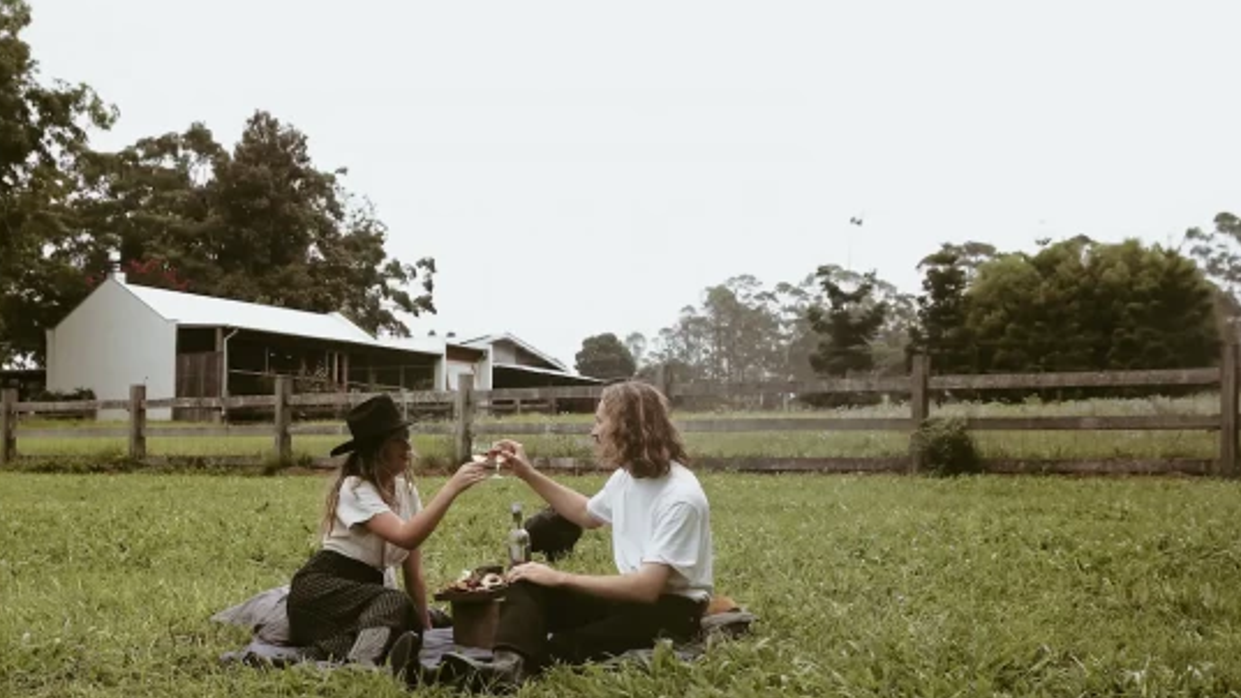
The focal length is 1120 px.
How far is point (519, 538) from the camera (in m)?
4.477
